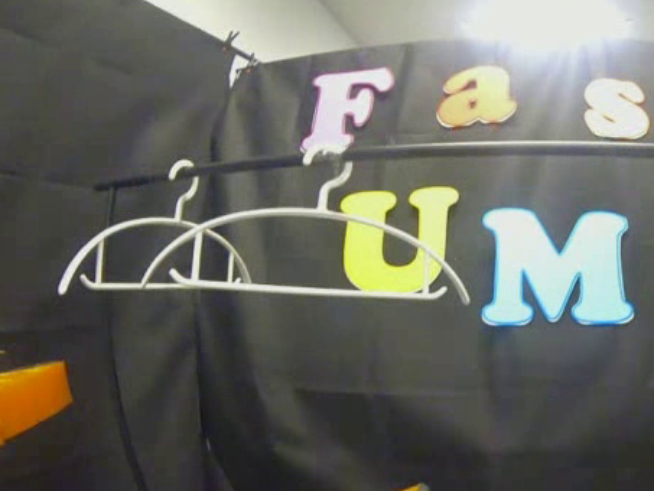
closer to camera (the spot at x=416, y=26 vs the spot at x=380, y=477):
the spot at x=380, y=477
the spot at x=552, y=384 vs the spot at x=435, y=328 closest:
the spot at x=552, y=384
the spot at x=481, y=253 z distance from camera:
40.0 in
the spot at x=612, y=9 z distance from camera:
81.0 in
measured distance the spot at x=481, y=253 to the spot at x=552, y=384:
14.8 in
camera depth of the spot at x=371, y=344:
39.2 in
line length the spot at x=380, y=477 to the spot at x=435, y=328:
15.6 in
